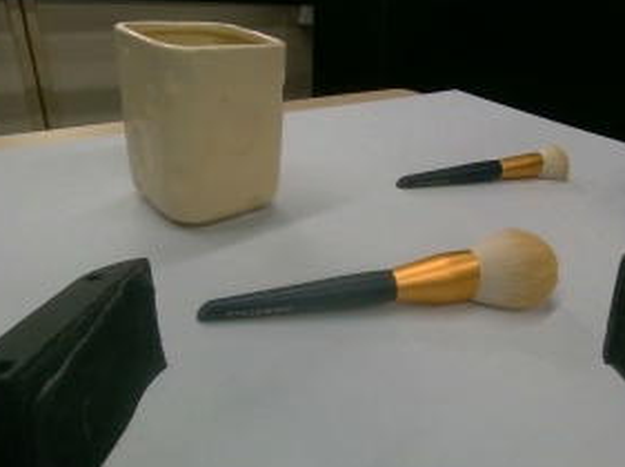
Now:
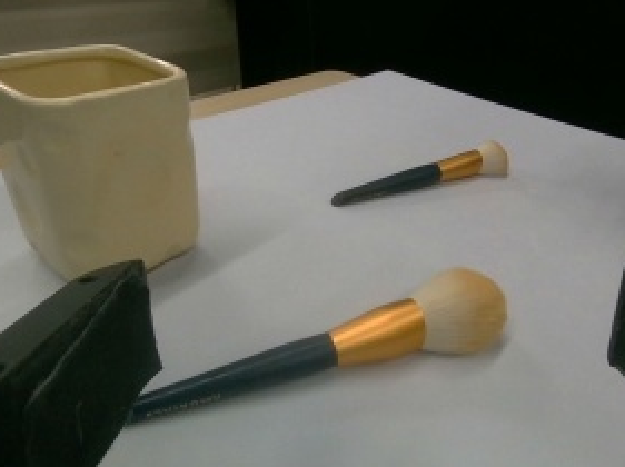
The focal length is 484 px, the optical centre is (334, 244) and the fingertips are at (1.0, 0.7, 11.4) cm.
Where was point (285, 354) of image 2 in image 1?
[351, 281]
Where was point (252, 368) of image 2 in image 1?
[321, 288]
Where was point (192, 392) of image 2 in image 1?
[268, 300]
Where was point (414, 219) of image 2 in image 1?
[474, 204]
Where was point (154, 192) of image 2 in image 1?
[247, 143]
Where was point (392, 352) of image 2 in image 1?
[447, 296]
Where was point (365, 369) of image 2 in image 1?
[420, 308]
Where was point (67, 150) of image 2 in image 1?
[186, 91]
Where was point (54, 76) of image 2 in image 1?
[175, 44]
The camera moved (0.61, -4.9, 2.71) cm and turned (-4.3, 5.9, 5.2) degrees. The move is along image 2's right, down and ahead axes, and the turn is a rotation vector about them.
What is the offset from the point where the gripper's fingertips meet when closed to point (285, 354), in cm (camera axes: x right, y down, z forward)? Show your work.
Match in image 1: (351, 281)
Lens distortion: small
Without the rotation = (351, 281) rotated by (4.3, -5.9, -5.2) degrees = (303, 245)
Parallax in y = 245 - 354 = -109 px
Pixels from centre = 245 - 244 = 1 px
Depth = (focal length · move down - pixels from centre · move ahead) / parallax = (484 · (-4.9) - 1 · 2.71) / (-109) = (-2371.6 - 2.71) / (-109) = -2374.31 / (-109) = 21.8 cm
Right of the camera = (x - centre x) · depth / focal length = (285 - 334) · 21.8 / 484 = -2.2 cm
Down from the camera = (y - centre y) · depth / focal length = (354 - 244) · 21.8 / 484 = 5.0 cm
From the fingertips = (right, down, depth) - fingertips = (-2.2, 5.0, 21.8) - (1.0, 0.7, 11.4) = (-3.2, 4.3, 10.4) cm
Is that point where the fingertips would close? no
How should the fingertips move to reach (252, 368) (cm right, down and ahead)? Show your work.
Match in image 1: (321, 288)
Lens distortion: small
Without the rotation = (321, 288) rotated by (4.3, -5.9, -5.2) degrees = (273, 255)
Parallax in y = 255 - 368 = -113 px
Pixels from centre = 255 - 244 = 11 px
Depth = (focal length · move down - pixels from centre · move ahead) / parallax = (484 · (-4.9) - 11 · 2.71) / (-113) = (-2371.6 - 29.81) / (-113) = -2401.41 / (-113) = 21.3 cm
Right of the camera = (x - centre x) · depth / focal length = (252 - 334) · 21.3 / 484 = -3.6 cm
Down from the camera = (y - centre y) · depth / focal length = (368 - 244) · 21.3 / 484 = 5.5 cm
From the fingertips = (right, down, depth) - fingertips = (-3.6, 5.5, 21.3) - (1.0, 0.7, 11.4) = (-4.6, 4.8, 9.9) cm
Is that point where the fingertips would close? no
